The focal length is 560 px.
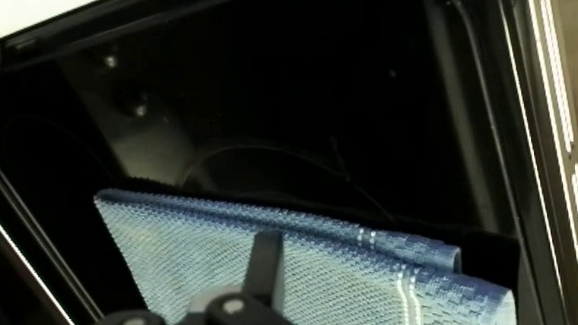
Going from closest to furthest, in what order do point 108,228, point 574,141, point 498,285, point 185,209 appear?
point 498,285 → point 574,141 → point 185,209 → point 108,228

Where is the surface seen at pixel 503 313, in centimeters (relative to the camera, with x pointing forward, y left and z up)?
(32.9, -13.2, -9.3)

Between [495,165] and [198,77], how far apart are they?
20.3 cm

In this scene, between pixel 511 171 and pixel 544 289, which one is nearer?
pixel 511 171

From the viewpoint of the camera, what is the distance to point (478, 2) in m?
0.264

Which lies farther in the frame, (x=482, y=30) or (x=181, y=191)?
(x=181, y=191)

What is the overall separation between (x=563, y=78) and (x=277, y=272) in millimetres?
296

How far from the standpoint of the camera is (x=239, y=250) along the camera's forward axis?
16.99 inches

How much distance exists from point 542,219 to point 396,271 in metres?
0.096

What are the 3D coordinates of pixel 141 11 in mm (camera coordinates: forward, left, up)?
(381, 95, 98)

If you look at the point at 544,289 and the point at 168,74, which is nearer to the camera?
the point at 544,289

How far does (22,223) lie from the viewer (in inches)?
24.86

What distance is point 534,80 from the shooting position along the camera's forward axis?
0.290 meters

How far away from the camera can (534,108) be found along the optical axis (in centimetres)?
28.4

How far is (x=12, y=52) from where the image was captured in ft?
1.577

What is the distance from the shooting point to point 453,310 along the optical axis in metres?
0.342

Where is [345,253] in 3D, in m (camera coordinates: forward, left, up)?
(0.371, -0.038, -0.061)

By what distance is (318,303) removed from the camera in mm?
421

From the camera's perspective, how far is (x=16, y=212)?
0.627m

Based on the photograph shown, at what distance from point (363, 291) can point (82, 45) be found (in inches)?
10.76

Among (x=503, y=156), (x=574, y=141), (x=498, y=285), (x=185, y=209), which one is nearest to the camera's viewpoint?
(x=503, y=156)

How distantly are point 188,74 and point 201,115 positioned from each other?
31 millimetres

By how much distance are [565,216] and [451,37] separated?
0.451ft
